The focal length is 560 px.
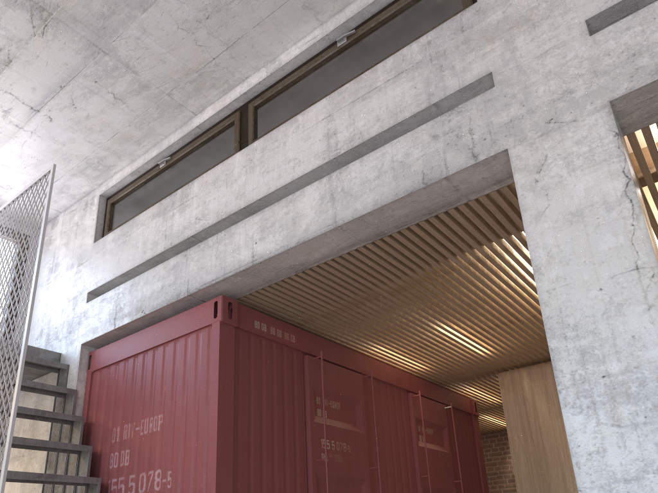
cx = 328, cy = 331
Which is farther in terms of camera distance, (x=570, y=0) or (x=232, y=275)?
(x=232, y=275)

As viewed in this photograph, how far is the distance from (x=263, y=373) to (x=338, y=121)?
6.79ft

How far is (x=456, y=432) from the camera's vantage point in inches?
292

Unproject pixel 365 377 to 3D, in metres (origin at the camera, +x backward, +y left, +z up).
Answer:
(-5.98, -0.39, -0.49)

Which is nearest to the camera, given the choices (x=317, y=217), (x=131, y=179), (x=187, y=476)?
(x=317, y=217)

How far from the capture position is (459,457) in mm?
7270

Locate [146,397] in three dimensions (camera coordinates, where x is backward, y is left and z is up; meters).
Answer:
(-4.78, 1.55, -0.56)

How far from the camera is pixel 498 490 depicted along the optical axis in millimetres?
10485

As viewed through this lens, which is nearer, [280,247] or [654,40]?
[654,40]

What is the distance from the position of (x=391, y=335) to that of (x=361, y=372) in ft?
1.70

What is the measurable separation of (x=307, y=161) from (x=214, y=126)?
155cm

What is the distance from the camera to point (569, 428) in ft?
8.24

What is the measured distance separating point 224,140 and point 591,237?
348cm

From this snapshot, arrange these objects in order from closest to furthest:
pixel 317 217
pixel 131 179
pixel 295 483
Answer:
pixel 317 217 < pixel 295 483 < pixel 131 179

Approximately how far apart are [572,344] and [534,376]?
4245mm

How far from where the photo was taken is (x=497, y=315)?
17.7 feet

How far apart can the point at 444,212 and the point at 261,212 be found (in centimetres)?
141

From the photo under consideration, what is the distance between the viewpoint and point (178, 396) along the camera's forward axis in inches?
178

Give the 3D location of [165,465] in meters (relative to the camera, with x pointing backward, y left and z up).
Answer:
(-4.39, 1.27, -1.04)

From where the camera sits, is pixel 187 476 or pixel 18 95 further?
pixel 18 95

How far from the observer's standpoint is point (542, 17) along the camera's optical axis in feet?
10.5

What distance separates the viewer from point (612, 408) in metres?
2.43

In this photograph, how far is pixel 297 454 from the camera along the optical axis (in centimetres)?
478
